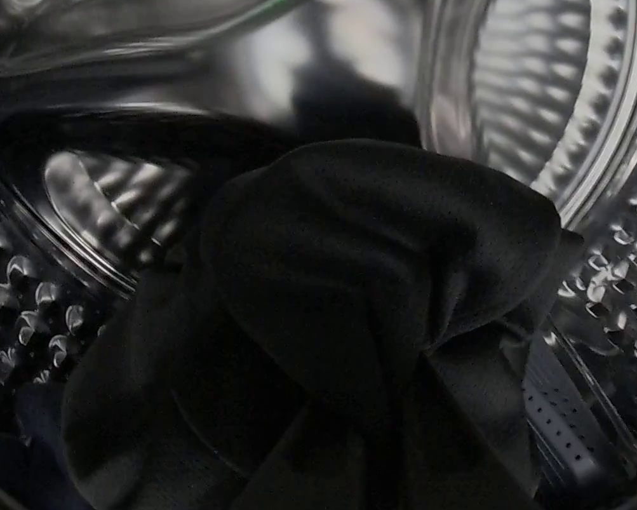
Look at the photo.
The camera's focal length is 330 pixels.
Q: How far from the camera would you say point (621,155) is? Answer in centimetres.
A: Point (621,155) sits about 18.5 centimetres away.
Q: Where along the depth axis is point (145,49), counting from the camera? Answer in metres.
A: Maybe 0.128 metres.
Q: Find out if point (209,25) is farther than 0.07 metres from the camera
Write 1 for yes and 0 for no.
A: 1
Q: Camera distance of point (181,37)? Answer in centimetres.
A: Estimated at 12.4 centimetres.
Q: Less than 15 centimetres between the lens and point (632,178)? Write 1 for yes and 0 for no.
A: 0
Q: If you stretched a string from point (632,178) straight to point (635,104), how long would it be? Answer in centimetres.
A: I get 6.2 centimetres.
